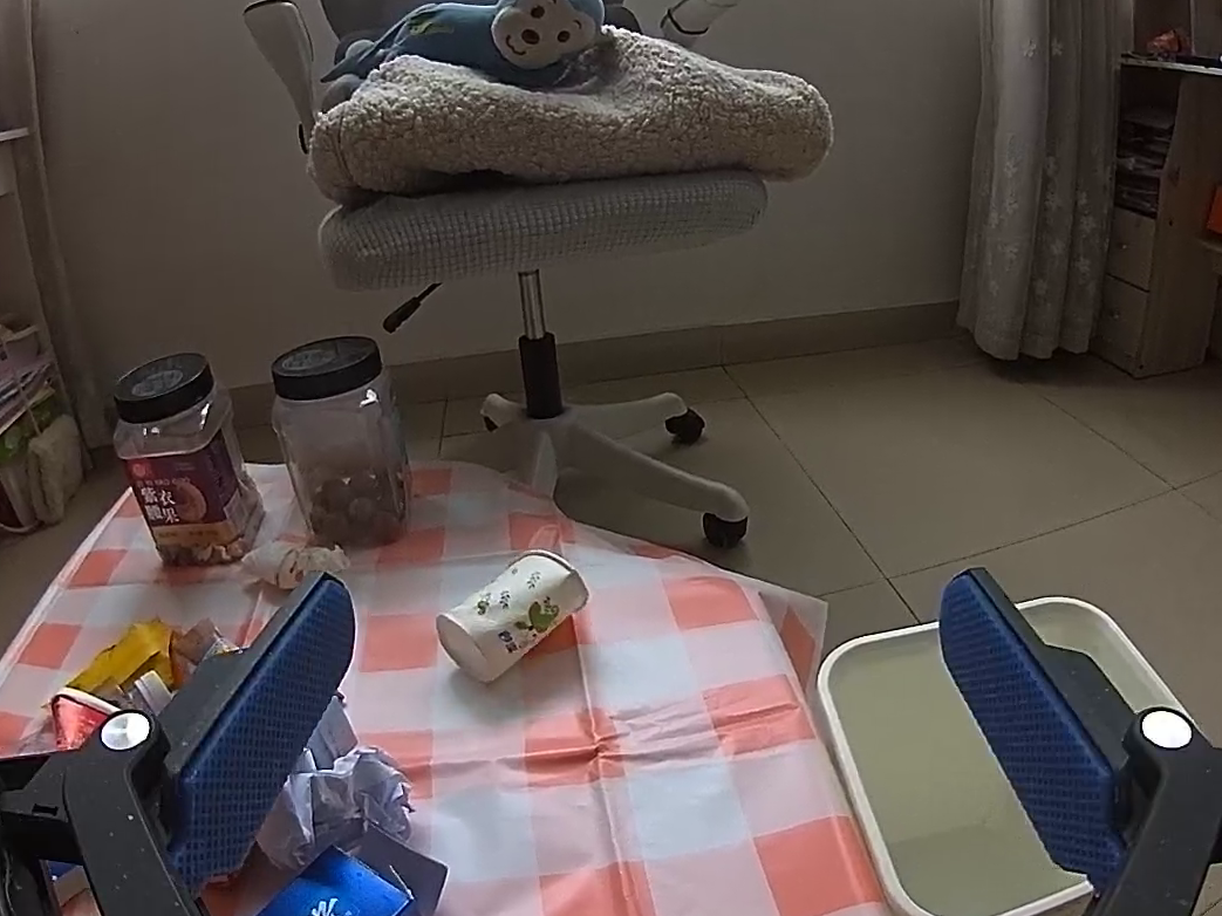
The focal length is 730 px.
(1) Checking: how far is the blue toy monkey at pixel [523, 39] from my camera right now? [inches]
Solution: 26.1
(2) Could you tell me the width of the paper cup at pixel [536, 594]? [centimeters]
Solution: 4.7
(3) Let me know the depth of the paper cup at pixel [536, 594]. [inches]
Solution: 17.0
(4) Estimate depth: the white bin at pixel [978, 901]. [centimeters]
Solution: 36.6
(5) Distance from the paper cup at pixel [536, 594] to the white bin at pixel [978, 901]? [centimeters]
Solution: 38.2
